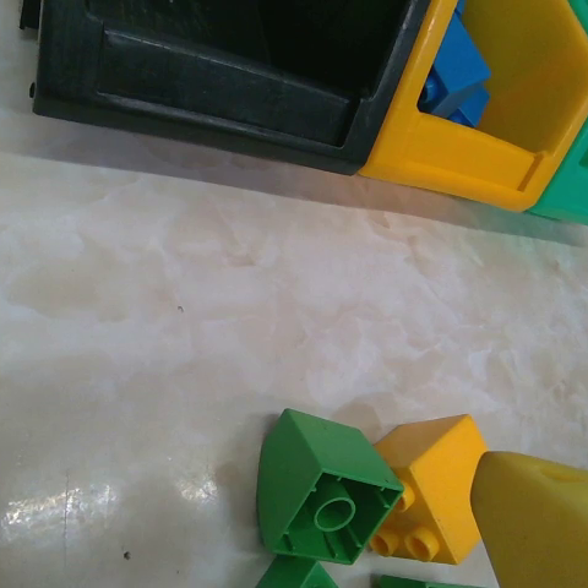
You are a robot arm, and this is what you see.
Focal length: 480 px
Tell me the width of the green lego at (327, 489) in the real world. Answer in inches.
approximately 1.6 inches
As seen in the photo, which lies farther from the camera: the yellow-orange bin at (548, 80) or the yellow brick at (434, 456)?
the yellow-orange bin
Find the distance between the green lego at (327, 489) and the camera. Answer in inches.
approximately 5.5 inches
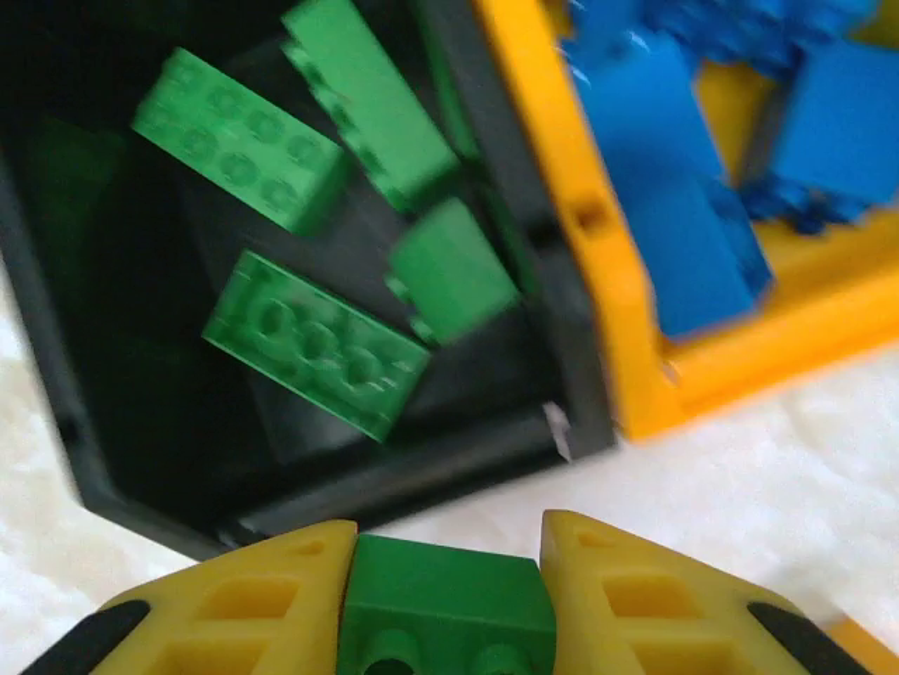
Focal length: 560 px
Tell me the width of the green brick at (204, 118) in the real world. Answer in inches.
approximately 1.2 inches
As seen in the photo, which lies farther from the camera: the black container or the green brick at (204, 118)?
the green brick
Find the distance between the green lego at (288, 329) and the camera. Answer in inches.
approximately 6.8 inches
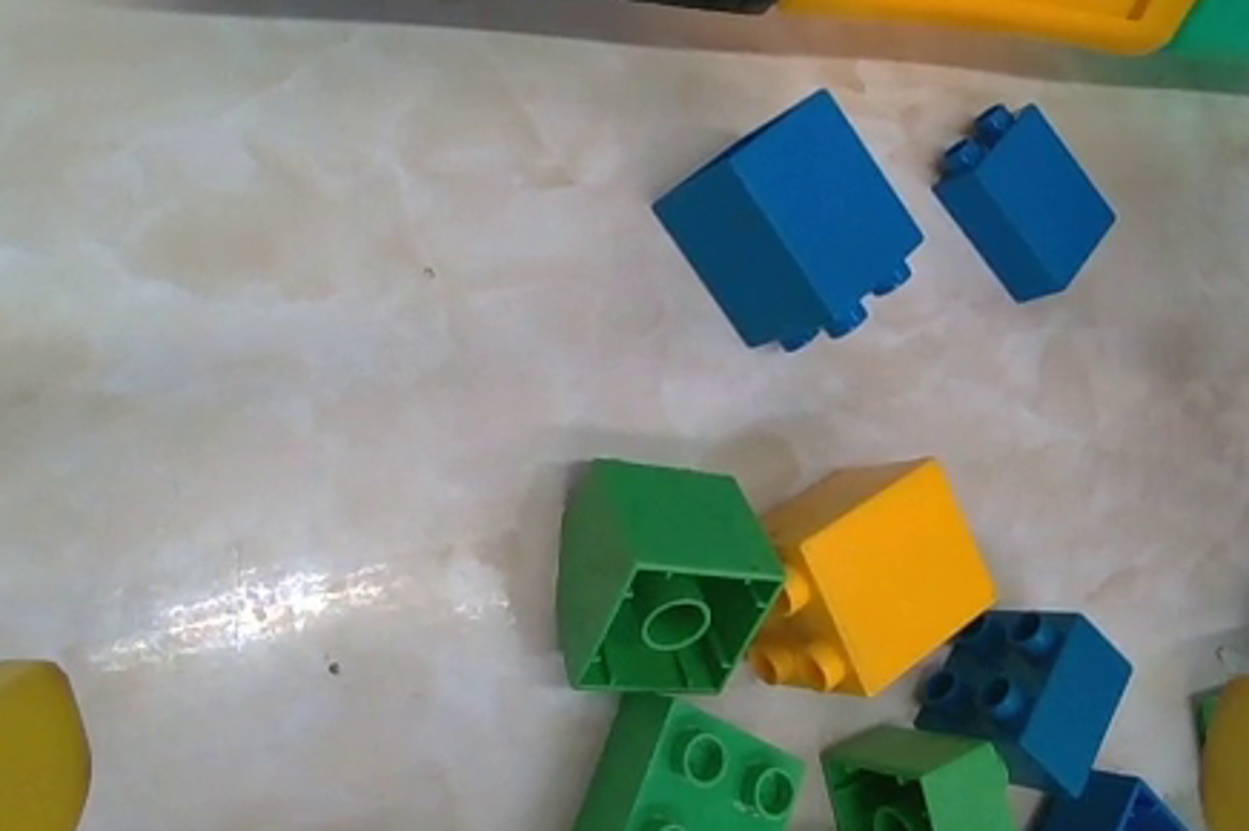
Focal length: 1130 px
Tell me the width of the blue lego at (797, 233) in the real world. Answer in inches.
approximately 1.7 inches
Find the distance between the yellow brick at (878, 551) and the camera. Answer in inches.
approximately 8.4 inches
